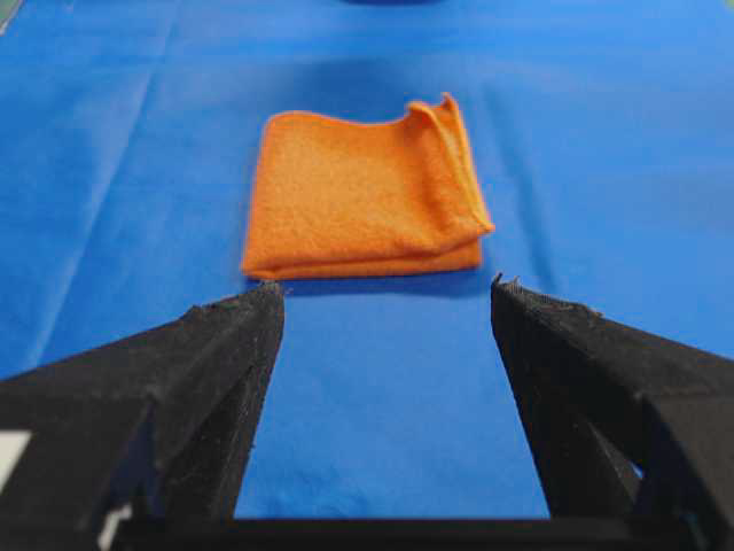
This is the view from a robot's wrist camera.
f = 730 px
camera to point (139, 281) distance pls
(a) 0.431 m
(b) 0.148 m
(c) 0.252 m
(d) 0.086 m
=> (a)
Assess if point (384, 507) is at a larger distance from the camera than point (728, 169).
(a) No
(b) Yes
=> (a)
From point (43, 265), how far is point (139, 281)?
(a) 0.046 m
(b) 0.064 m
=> (b)
